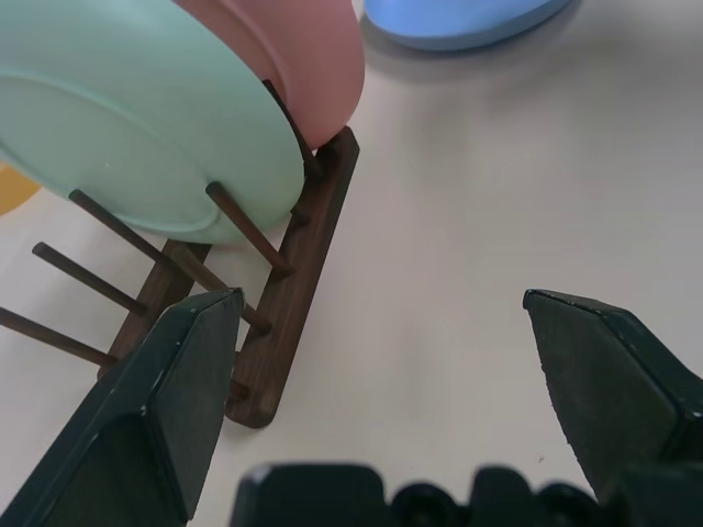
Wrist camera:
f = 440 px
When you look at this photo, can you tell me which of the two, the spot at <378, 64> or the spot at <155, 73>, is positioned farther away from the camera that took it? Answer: the spot at <378, 64>
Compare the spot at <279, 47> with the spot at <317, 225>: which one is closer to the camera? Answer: the spot at <279, 47>
